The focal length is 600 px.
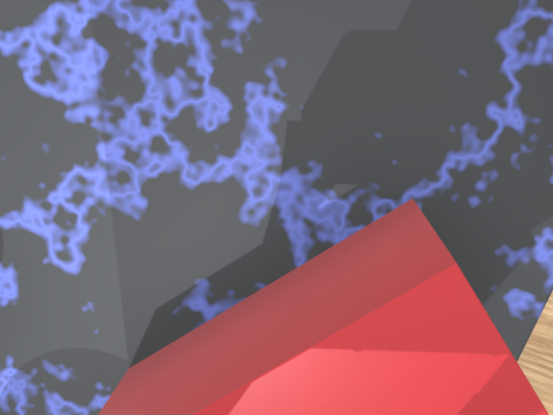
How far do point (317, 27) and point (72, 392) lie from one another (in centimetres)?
18.2

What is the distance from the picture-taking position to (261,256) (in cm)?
24.0

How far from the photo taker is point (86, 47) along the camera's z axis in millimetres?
227

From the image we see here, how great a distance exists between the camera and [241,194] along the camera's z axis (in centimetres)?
23.5

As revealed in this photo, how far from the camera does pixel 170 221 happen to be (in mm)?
240

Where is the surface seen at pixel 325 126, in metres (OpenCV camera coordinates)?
(0.019, -0.031, 0.227)

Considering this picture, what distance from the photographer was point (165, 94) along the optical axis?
0.229 m

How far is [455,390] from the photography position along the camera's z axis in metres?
0.160

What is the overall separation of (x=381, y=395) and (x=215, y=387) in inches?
1.93

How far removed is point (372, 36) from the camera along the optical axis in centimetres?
21.8

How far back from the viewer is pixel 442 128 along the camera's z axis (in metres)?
0.223

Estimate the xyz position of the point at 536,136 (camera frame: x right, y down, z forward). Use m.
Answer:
(0.099, -0.027, 0.221)

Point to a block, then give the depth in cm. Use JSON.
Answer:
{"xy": [337, 356], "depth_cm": 16.0}
